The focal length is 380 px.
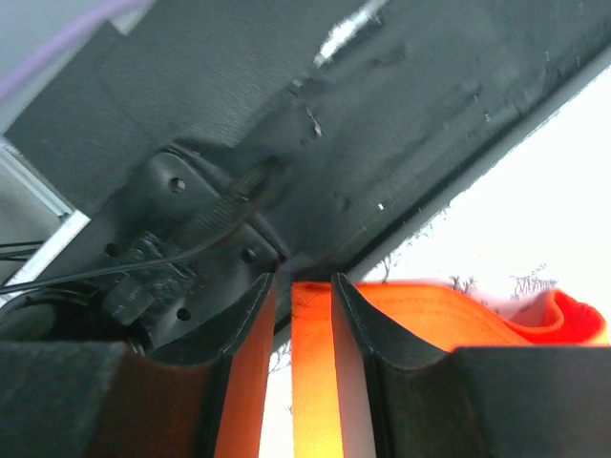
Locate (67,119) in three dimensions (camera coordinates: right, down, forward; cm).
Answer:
(-9.4, -4.5, 14.5)

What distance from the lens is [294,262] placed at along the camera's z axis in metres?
0.166

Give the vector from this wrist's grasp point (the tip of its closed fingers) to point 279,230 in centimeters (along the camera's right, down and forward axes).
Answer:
(-1.0, -2.0, 1.2)

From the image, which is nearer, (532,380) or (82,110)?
(532,380)

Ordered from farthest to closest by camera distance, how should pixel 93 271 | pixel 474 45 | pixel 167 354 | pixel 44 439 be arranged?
1. pixel 93 271
2. pixel 474 45
3. pixel 167 354
4. pixel 44 439

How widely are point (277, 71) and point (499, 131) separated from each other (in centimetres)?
9.1

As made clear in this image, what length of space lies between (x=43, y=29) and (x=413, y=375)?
0.560ft

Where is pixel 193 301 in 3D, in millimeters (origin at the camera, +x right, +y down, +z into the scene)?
(-50, 30, 166)

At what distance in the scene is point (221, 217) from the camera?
0.155 metres

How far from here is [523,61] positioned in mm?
139

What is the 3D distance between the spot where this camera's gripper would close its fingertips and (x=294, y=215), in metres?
0.029

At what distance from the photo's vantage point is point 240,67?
140 millimetres

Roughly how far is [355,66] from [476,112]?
0.051 metres

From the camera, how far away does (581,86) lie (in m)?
0.141

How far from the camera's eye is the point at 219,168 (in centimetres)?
15.1

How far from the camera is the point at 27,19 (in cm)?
13.6

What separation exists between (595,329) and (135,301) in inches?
7.23

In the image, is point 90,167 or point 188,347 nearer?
point 188,347

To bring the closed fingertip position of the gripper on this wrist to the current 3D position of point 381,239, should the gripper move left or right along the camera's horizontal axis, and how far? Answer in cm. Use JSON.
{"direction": "right", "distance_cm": 3.4}

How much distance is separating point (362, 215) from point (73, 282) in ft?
0.416

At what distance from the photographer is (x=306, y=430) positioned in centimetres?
18.1

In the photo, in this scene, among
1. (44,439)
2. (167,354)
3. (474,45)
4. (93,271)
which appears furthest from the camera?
(93,271)

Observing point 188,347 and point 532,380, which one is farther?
point 188,347

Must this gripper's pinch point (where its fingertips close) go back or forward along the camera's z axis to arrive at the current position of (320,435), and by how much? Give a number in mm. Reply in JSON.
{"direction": "forward", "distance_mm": 30}

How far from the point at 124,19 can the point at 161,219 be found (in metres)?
0.076

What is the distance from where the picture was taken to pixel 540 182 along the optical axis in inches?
5.94

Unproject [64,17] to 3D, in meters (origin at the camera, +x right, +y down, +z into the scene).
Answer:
(-0.088, -0.079, 0.136)
